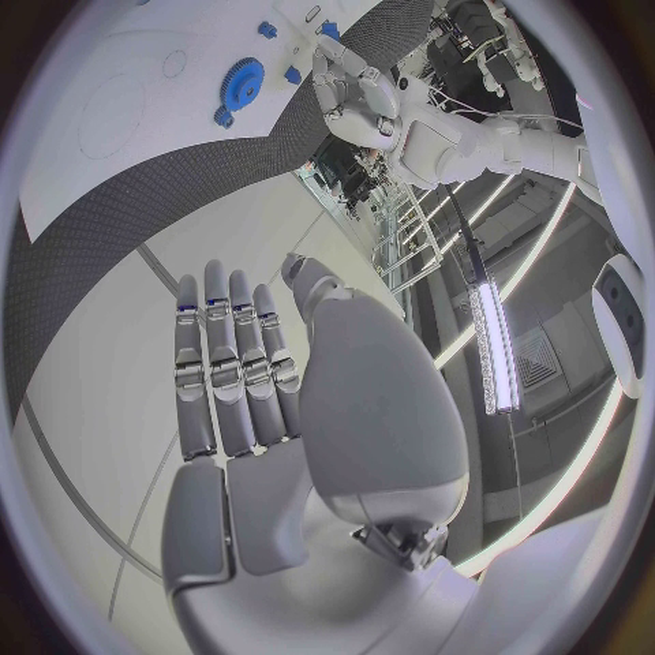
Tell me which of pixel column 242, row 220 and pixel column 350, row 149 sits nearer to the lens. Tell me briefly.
Closer: pixel column 242, row 220

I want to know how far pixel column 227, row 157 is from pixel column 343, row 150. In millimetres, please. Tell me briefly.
Roughly 1685 mm in a straight line.

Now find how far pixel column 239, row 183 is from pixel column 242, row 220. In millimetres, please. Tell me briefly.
878 mm

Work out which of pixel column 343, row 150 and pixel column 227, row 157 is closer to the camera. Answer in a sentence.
Pixel column 227, row 157 is the nearer one.

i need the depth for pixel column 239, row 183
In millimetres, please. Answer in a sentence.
I'd estimate 394 mm.

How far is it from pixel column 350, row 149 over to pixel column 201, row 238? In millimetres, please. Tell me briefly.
1459 mm or so.

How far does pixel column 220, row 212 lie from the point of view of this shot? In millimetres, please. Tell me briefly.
1059 mm.

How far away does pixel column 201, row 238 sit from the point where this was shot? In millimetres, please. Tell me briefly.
Roughly 1003 mm from the viewpoint.

